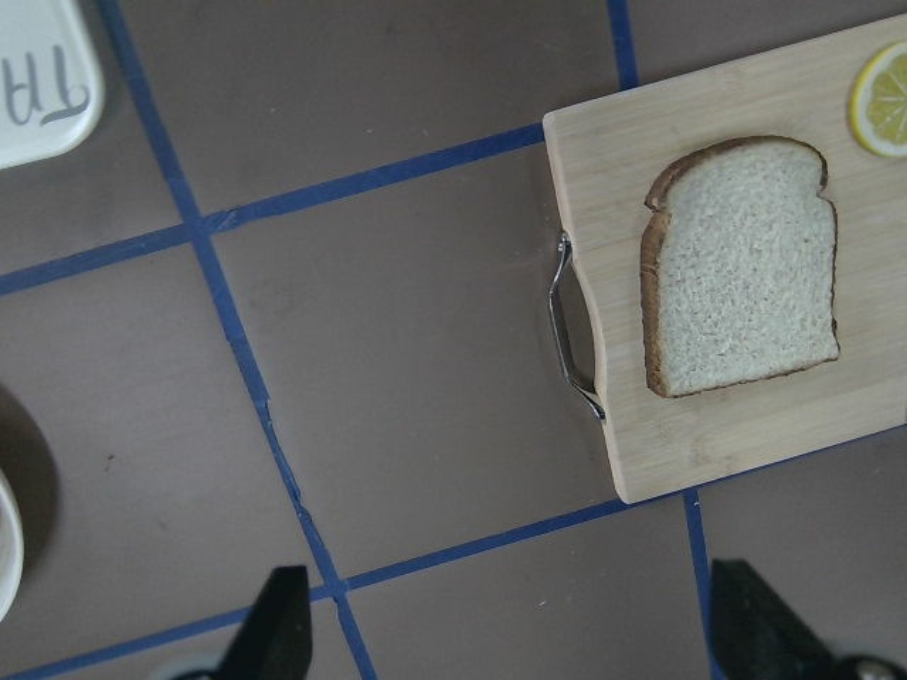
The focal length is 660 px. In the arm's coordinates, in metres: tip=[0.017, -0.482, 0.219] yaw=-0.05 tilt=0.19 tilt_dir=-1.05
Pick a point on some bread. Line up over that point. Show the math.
Bread: at (741, 233)
Spot straight below the gripper: (437, 339)
Offset right in the image ~ 0.159 m
Offset up in the image ~ 0.058 m
Image right, in the arm's axes = (cos(yaw), sin(yaw)) = (cos(-0.05), sin(-0.05)) = (0.999, -0.050)
Image up, in the arm's axes = (-sin(yaw), cos(yaw)) = (0.050, 0.999)
Move = offset right * image right + offset up * image up = 0.159 * (0.999, -0.050) + 0.058 * (0.050, 0.999) = (0.162, 0.050) m
Target = tip + move = (0.017, -0.482) + (0.162, 0.050) = (0.179, -0.432) m
Length of the move = sqrt(0.162**2 + 0.050**2) = 0.170 m
Already lined up (within 0.02 m)? 0.170 >= 0.02, so no
